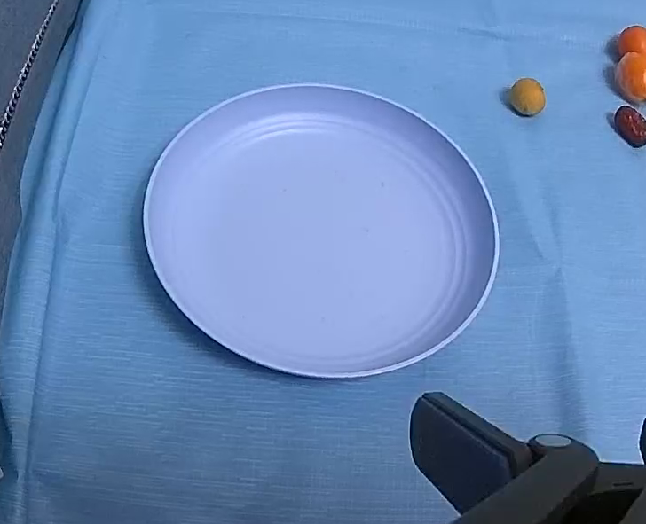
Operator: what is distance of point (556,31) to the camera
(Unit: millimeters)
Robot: 519
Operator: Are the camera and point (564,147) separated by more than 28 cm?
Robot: Yes
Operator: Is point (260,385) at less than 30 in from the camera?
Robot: Yes
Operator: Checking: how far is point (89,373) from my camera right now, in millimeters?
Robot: 318
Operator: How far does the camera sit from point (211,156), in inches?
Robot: 15.5
